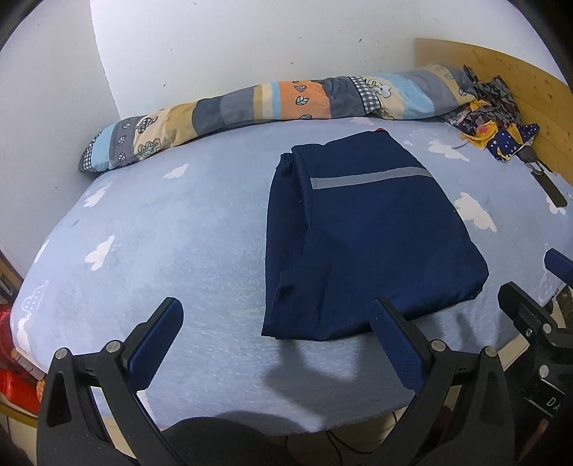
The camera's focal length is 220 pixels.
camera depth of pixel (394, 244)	0.201 m
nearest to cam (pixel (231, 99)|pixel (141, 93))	Pixel (231, 99)
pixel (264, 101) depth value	0.636 m
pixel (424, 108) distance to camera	0.553 m
